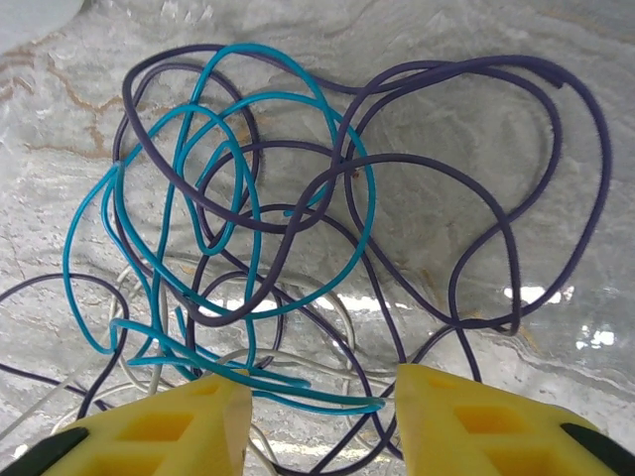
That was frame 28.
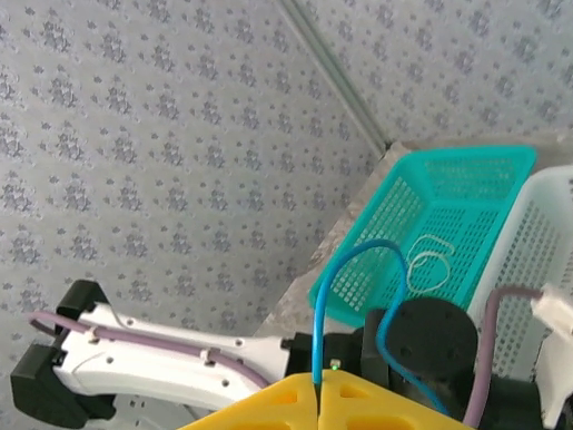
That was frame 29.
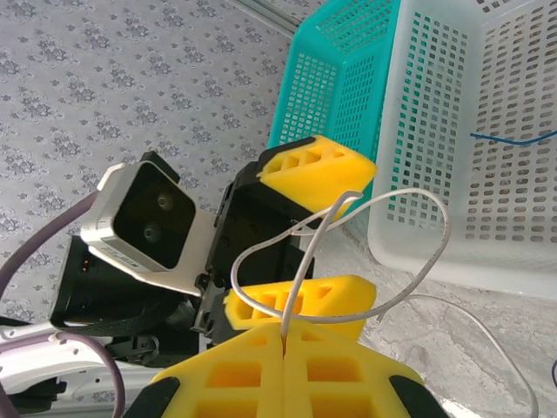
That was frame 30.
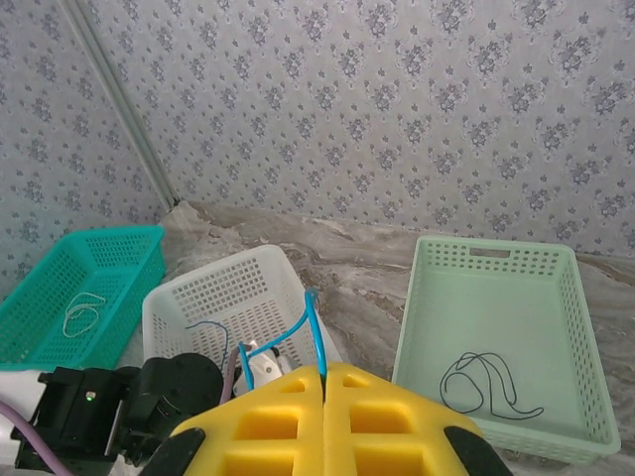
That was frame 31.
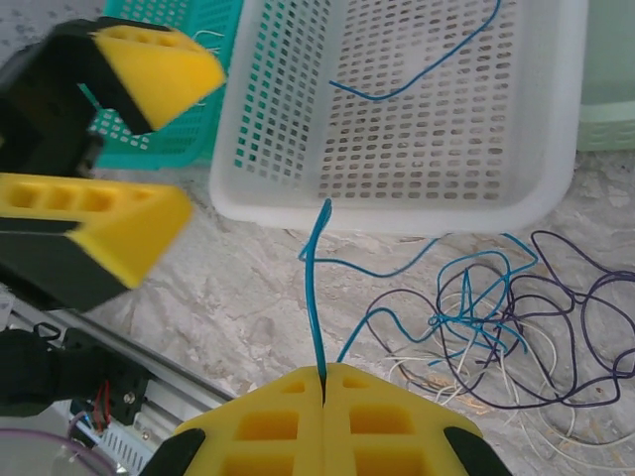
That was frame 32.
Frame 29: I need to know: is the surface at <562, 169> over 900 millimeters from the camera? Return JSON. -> {"value": false}
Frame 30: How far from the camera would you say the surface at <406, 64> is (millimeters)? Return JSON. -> {"value_mm": 381}
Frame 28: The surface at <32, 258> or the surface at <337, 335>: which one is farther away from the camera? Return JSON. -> {"value": "surface at <32, 258>"}
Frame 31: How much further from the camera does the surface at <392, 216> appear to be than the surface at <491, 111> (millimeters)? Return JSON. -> {"value_mm": 232}
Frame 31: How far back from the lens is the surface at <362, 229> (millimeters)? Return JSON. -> {"value_mm": 891}
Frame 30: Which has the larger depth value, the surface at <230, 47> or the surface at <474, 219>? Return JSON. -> {"value": "surface at <230, 47>"}
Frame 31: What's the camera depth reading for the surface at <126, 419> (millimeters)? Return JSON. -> {"value_mm": 316}
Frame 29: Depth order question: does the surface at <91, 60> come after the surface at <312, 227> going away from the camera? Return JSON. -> {"value": false}
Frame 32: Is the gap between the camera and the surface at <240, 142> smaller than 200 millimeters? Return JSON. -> {"value": false}
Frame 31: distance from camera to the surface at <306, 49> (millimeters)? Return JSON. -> {"value_mm": 708}
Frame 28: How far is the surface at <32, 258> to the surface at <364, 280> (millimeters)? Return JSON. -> {"value_mm": 128}
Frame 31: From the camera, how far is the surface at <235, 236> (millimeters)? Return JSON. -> {"value_mm": 948}
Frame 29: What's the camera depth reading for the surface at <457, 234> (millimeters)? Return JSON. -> {"value_mm": 727}
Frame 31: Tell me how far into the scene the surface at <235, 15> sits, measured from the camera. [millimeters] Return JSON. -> {"value_mm": 716}
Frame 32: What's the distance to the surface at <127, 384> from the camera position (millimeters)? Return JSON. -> {"value_mm": 479}
